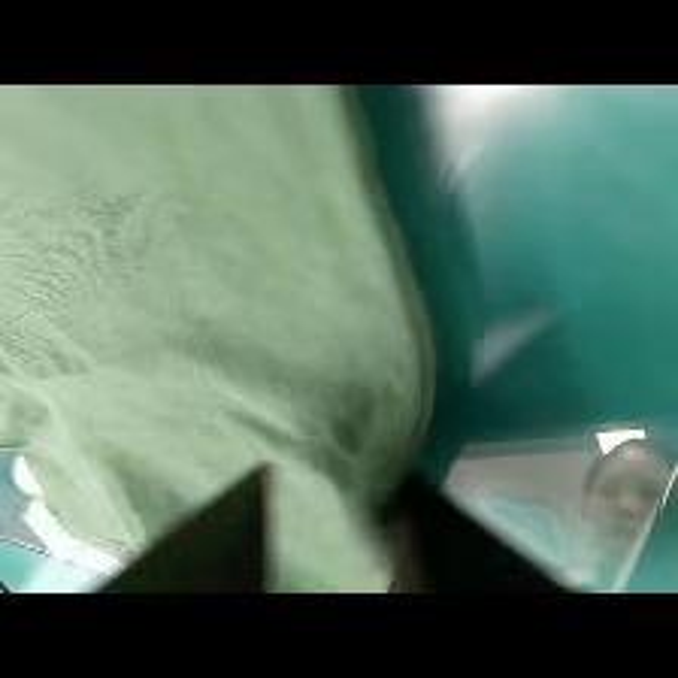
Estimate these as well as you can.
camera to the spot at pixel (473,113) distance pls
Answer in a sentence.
The spot at pixel (473,113) appears at a camera distance of 11.1 cm.

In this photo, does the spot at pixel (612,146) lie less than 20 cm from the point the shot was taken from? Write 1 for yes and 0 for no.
1

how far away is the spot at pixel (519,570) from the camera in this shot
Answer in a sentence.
In this image, the depth of the spot at pixel (519,570) is roughly 11.0 cm.

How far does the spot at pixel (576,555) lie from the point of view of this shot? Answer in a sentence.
The spot at pixel (576,555) sits 16.0 cm from the camera.

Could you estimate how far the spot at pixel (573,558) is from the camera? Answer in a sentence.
The distance from the camera to the spot at pixel (573,558) comes out to 16.2 cm.

